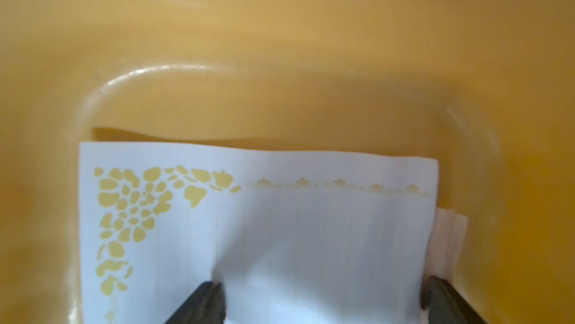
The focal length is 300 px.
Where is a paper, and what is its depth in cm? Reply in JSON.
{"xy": [307, 228], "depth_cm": 8.8}
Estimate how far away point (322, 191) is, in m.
0.087
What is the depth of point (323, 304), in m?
0.093
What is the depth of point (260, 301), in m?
0.091
